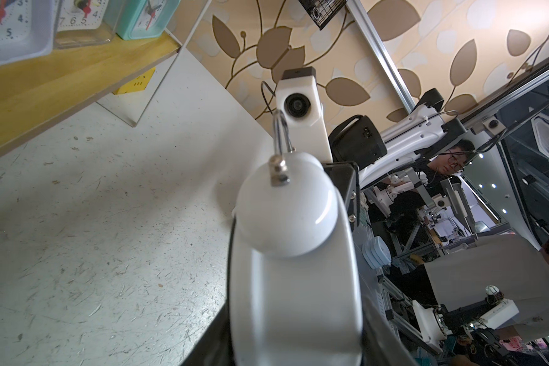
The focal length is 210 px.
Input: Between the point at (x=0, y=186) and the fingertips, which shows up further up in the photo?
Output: The point at (x=0, y=186)
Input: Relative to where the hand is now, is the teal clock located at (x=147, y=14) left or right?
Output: Left
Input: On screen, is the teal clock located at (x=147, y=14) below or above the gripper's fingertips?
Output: Above
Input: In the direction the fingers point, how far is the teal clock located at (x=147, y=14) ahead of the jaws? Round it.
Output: 20 cm
